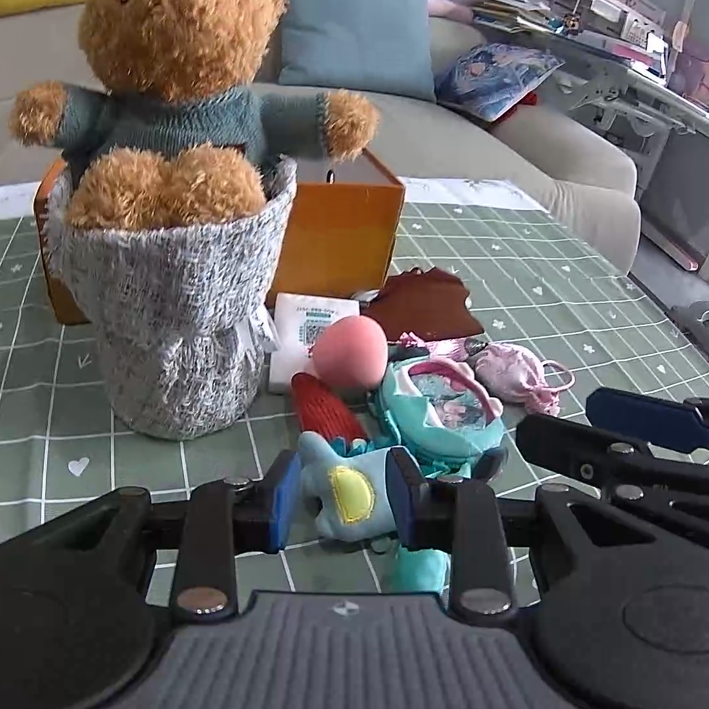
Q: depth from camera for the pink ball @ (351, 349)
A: 12.6 in or so.
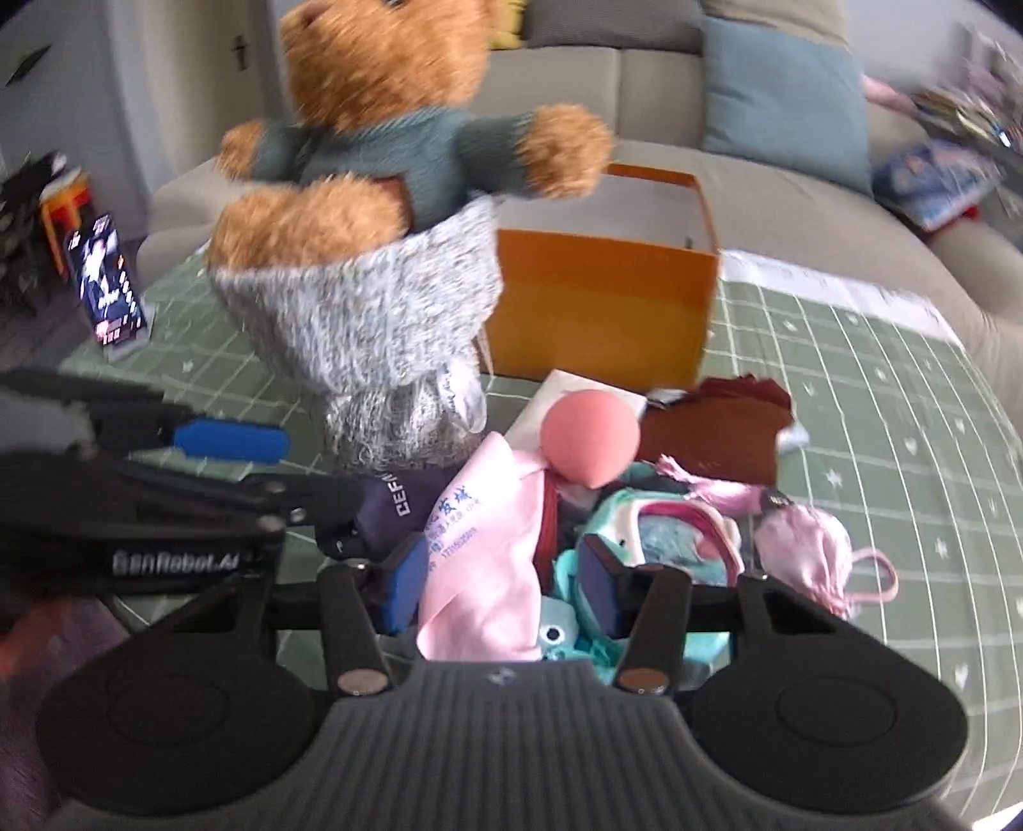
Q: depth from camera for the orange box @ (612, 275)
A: 10.7 in or so.
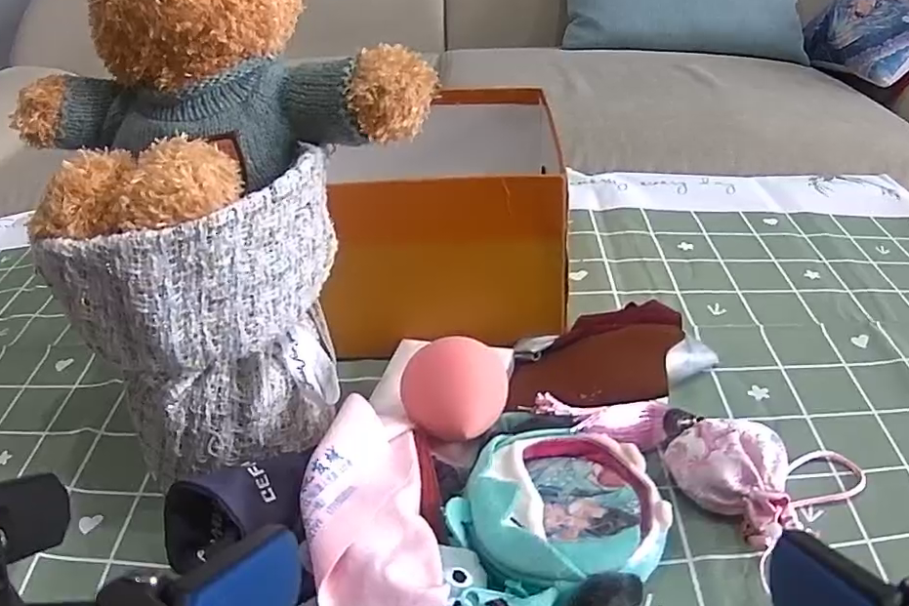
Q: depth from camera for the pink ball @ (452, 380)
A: 13.5 in or so.
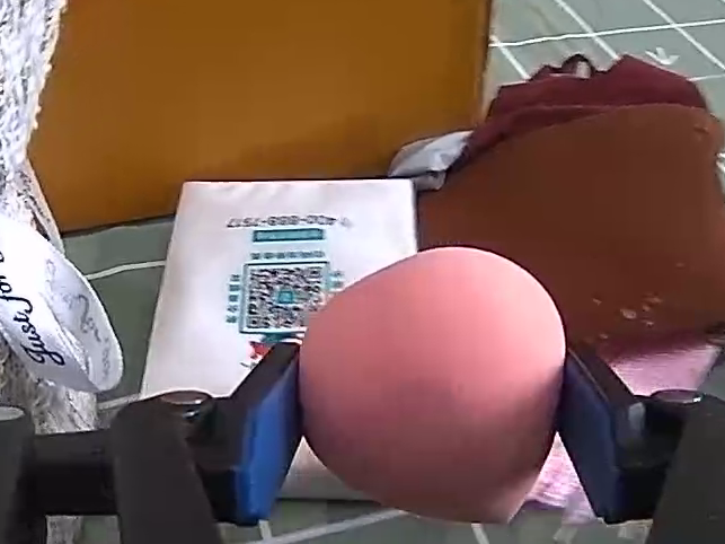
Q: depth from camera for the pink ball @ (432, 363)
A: 4.7 in or so.
